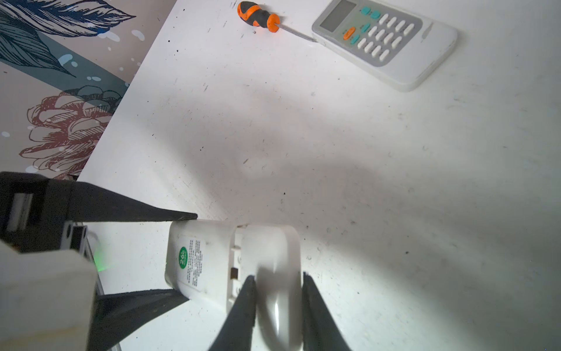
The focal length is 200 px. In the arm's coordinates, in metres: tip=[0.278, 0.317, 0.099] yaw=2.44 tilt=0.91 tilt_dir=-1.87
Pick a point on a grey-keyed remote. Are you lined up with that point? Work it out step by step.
Grey-keyed remote: pixel (386, 42)
Spot straight below the gripper: (277, 285)
Offset right in the image ~ 0.077 m
Offset up in the image ~ 0.178 m
Image right, in the arm's axes = (cos(yaw), sin(yaw)) = (cos(2.44), sin(2.44)) = (-0.764, 0.645)
Image up, in the arm's axes = (-sin(yaw), cos(yaw)) = (-0.645, -0.764)
Move = offset right * image right + offset up * image up = 0.077 * (-0.764, 0.645) + 0.178 * (-0.645, -0.764) = (-0.174, -0.086) m
Goal = tip + move = (0.278, 0.317) + (-0.174, -0.086) = (0.104, 0.231) m
Distance to move = sqrt((-0.174)**2 + (-0.086)**2) = 0.194 m
Lined up (within 0.02 m)? 0.194 >= 0.02, so no
